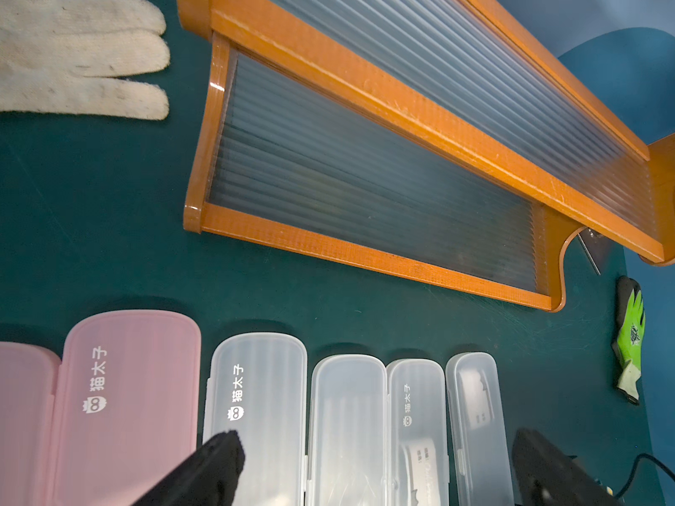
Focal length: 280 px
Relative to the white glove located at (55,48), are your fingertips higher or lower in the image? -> In the image, the fingertips appear lower than the white glove located at (55,48).
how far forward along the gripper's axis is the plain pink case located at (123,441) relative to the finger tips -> Approximately 0.055 m.
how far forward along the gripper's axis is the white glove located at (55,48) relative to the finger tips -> Approximately 0.185 m.
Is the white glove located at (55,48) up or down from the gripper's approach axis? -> Move the gripper up.
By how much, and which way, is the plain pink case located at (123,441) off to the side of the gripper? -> Best guess: 0.163 m to the left.
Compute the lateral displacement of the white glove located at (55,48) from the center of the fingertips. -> Close to 0.227 m to the left.
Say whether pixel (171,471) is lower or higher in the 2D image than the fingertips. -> Pixel (171,471) is lower in the 2D image.
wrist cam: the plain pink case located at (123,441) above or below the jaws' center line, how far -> 0.082 m down in the tool frame.
